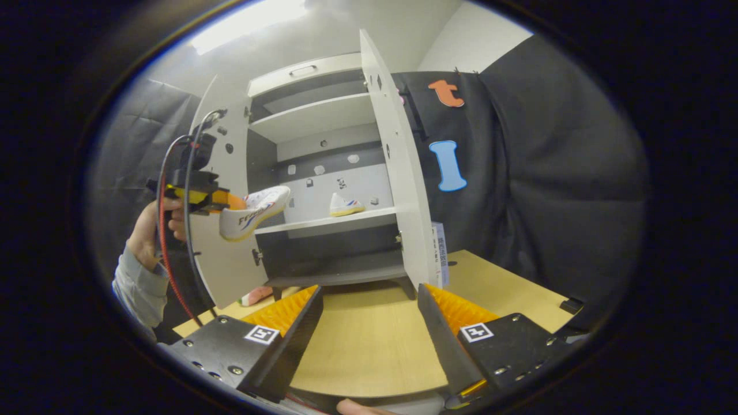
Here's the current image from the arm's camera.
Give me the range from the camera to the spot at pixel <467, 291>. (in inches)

That's 20.5 in.

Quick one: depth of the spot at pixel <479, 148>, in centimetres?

86.5 cm, roughly.

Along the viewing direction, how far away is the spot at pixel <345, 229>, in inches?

About 32.2 in.

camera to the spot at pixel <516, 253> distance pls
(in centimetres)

Close to 84.6 cm.

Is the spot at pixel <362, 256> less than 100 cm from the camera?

Yes.

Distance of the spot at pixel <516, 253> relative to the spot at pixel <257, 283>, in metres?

The distance is about 1.317 m.

